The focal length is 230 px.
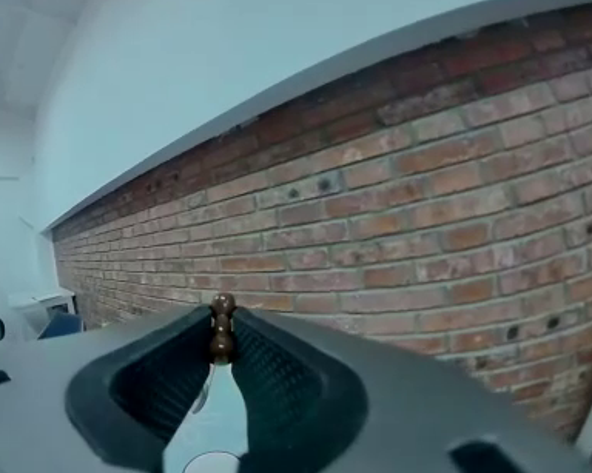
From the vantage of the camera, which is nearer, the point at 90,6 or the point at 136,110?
the point at 136,110

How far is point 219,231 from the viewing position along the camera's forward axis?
713 millimetres

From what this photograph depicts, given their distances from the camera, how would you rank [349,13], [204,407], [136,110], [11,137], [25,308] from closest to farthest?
1. [349,13]
2. [204,407]
3. [136,110]
4. [25,308]
5. [11,137]

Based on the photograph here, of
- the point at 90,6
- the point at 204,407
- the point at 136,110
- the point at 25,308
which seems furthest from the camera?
the point at 25,308

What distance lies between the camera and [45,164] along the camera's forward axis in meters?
1.242

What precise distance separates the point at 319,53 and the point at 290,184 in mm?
315

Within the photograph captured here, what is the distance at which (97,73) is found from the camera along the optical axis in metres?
0.705

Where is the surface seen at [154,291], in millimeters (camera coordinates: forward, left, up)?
(902, 604, -270)

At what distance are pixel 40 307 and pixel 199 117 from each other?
2195mm

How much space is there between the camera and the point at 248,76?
445mm

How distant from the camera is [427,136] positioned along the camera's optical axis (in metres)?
0.469

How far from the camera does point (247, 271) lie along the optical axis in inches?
27.25

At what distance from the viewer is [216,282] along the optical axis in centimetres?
74.7

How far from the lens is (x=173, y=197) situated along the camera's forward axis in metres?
0.777

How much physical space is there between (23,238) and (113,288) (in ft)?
6.584

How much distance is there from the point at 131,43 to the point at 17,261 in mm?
2805

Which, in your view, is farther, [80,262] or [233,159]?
[80,262]

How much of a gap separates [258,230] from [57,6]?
2.299 meters

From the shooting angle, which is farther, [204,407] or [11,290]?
[11,290]

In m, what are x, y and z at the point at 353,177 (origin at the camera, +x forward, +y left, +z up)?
(0.541, -0.136, 0.131)

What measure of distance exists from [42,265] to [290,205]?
301.0cm

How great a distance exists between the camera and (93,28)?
0.702 meters

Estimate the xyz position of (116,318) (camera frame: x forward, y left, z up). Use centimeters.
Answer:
(112.7, 104.6, -55.4)
